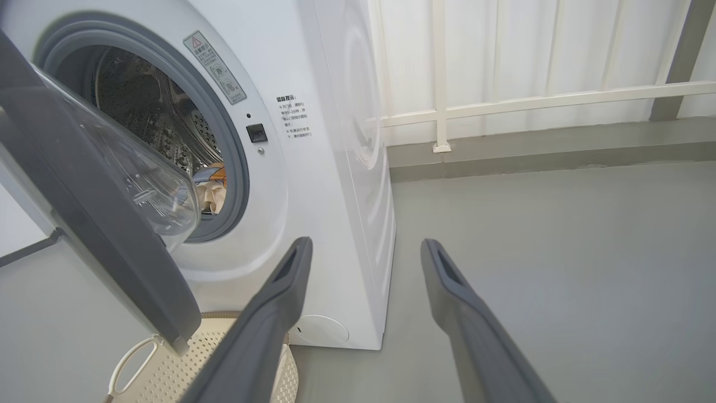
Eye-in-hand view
the white panelled wall at (531, 56) depth (from camera):
883 millimeters.
the clothes at (215, 190) depth from viewpoint:
476 millimeters.
distance from camera to pixel (631, 119):
969 millimeters.
camera depth of pixel (586, 372):
399 millimeters.
pixel (472, 181) distance from lens:
947 millimeters.
pixel (554, 156) camera depth:
894 millimeters.
depth to pixel (369, 311):
427 millimeters.
pixel (426, 319) compared to pixel (538, 115), nearer:
Pixel (426, 319).
